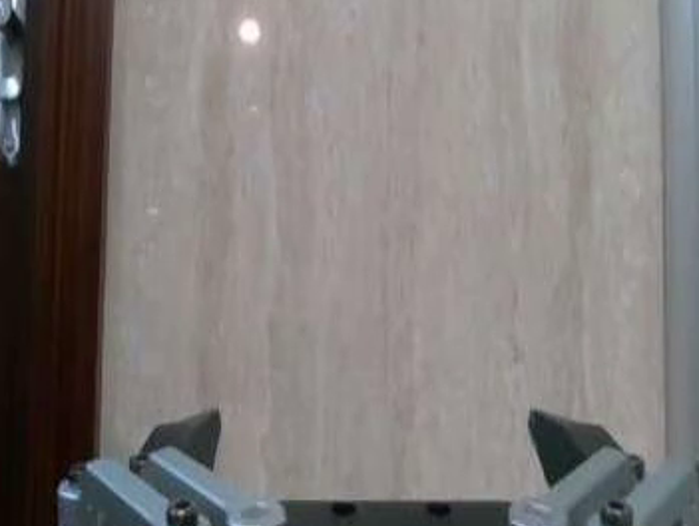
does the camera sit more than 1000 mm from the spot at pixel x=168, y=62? no
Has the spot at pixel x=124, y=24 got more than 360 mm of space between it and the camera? yes
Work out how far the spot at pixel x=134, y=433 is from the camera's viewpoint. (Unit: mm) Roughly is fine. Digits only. 532
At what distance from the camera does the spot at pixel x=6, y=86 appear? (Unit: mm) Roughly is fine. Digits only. 597
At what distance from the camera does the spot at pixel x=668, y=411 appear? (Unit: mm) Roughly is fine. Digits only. 584
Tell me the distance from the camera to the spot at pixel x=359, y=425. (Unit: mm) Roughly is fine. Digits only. 555
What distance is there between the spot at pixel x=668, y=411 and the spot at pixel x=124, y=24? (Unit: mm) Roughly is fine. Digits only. 543
